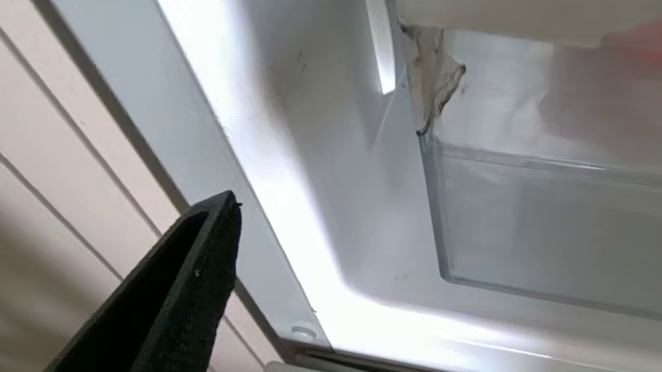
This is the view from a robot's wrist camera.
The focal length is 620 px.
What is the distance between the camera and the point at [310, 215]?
About 8.3 in.
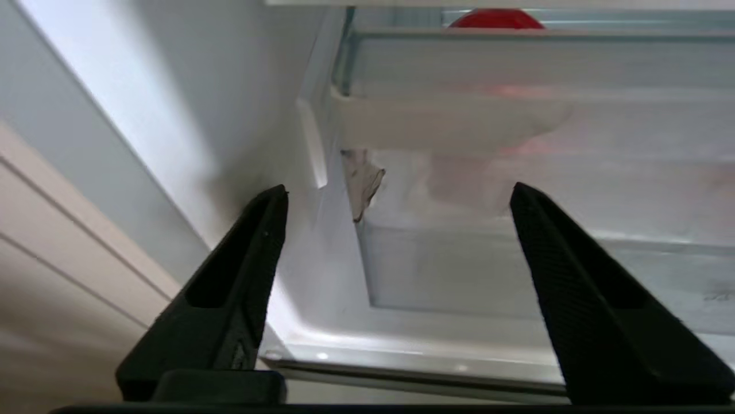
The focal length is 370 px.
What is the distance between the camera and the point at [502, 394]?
About 9.1 in.
